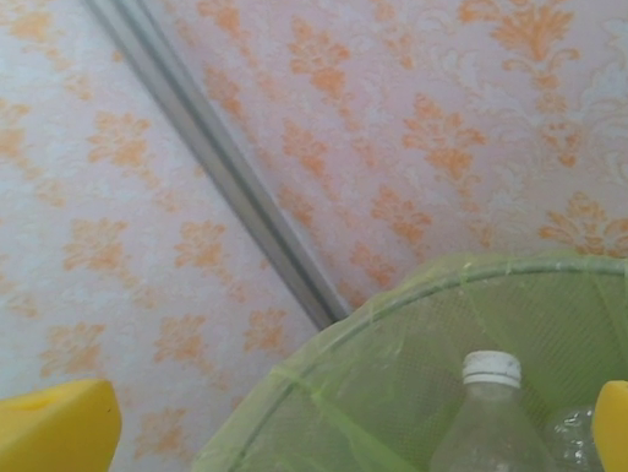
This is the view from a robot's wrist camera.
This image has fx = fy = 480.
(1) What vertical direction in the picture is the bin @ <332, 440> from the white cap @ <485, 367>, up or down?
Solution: down
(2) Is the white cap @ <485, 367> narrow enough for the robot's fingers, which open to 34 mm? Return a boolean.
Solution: true
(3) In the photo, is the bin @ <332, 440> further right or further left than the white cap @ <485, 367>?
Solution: left
